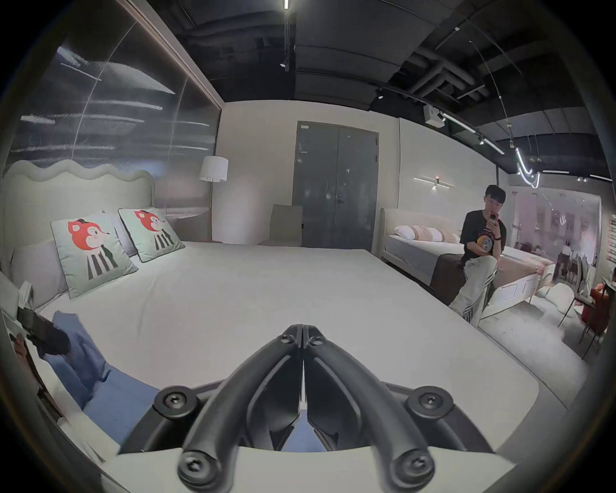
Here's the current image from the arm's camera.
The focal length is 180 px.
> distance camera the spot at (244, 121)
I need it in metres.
About 2.511 metres
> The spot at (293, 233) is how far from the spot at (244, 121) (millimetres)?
About 2235 millimetres
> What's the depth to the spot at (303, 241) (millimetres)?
About 3017 millimetres
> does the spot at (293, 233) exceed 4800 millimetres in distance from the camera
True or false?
False
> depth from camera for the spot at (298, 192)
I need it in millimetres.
About 2843 millimetres
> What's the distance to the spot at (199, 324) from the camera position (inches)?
About 16.1 inches
